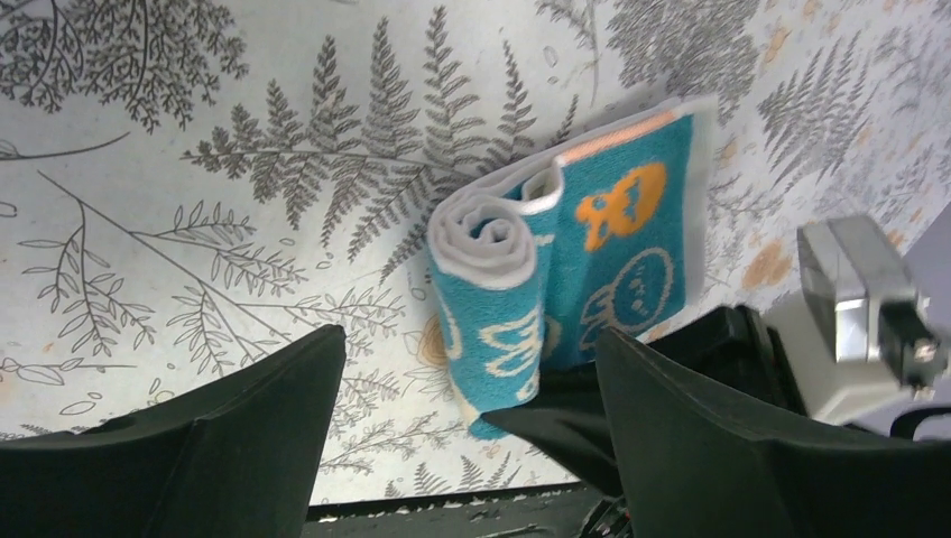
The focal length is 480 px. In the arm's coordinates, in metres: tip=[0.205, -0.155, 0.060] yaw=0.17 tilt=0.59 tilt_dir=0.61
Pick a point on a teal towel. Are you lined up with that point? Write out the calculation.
Teal towel: pixel (565, 240)
Where the gripper would land: (393, 247)
Gap right in the image ≈ 0.073 m
Gap up in the image ≈ -0.011 m
Image right, in the arm's axes = (cos(yaw), sin(yaw)) = (cos(0.17), sin(0.17)) = (0.986, 0.169)
Image up, in the arm's axes = (-sin(yaw), cos(yaw)) = (-0.169, 0.986)
Move = gap right × image right + gap up × image up = 0.073 × (0.986, 0.169) + (-0.011) × (-0.169, 0.986) = (0.074, 0.001) m
Target = tip + move = (0.205, -0.155) + (0.074, 0.001) = (0.279, -0.154) m
Distance to move = √(0.074² + 0.001²) = 0.074 m
Lined up (within 0.02 m)? 0.074 ≥ 0.02, so no
